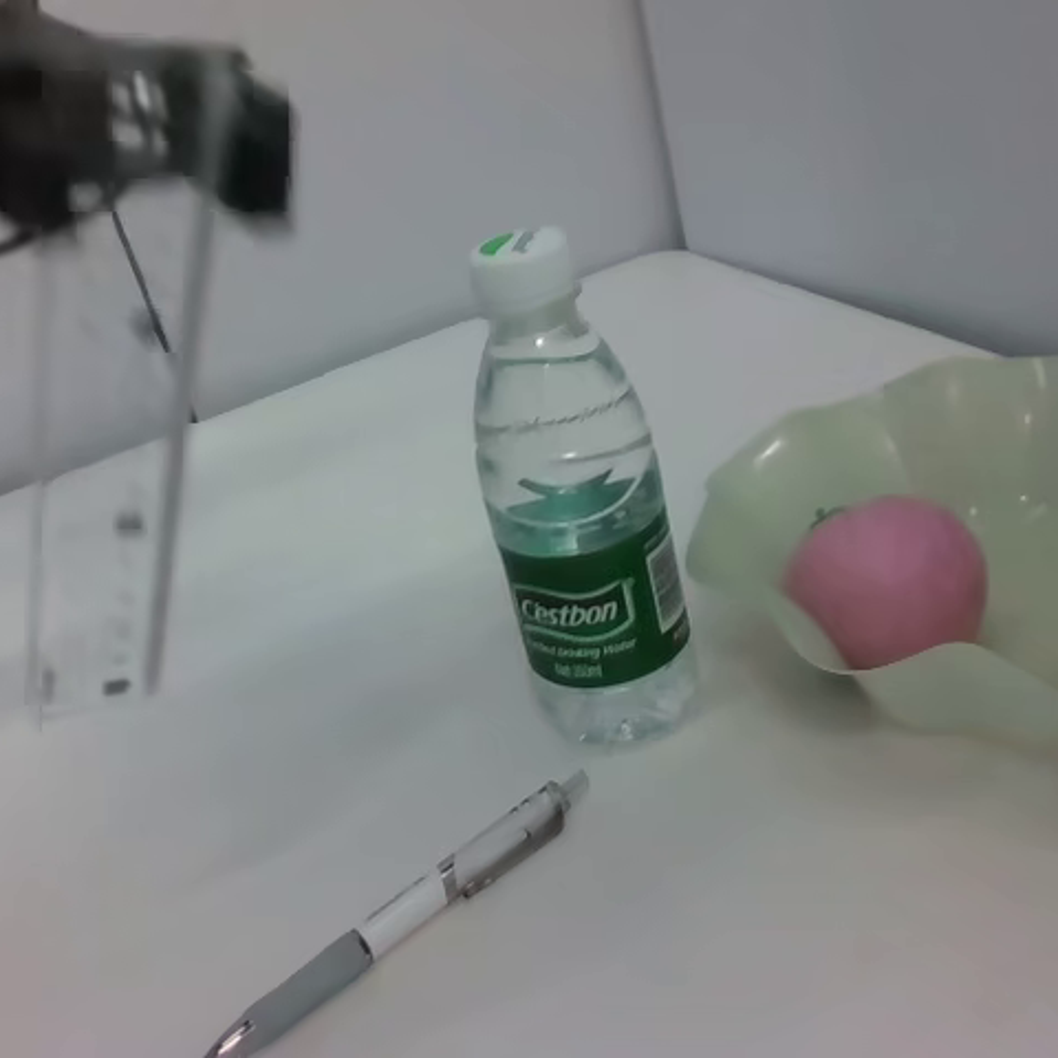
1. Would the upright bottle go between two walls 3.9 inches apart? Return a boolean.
true
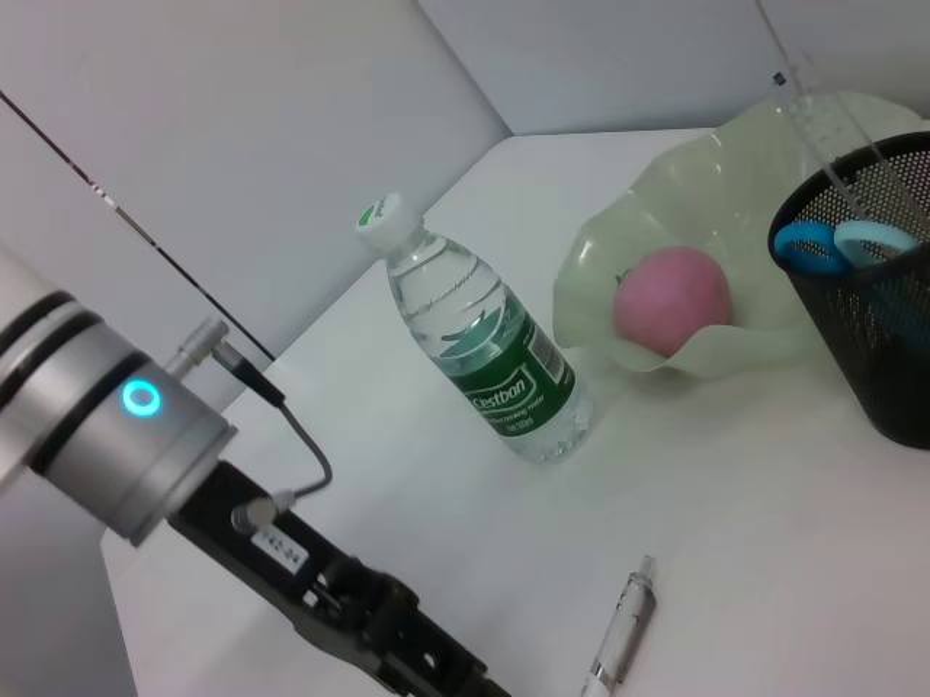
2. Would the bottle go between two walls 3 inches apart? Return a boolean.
true
